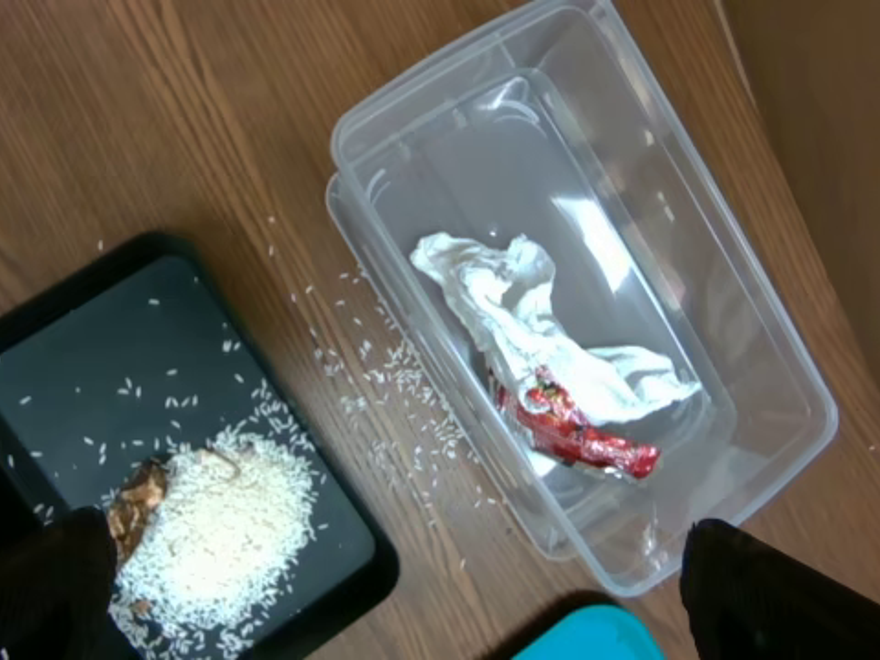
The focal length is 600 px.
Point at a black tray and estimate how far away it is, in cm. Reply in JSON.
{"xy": [52, 395], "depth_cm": 37.5}
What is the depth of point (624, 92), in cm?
36.3
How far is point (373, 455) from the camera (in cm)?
41.6
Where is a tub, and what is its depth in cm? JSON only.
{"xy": [730, 294], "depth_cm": 38.2}
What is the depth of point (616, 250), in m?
0.448
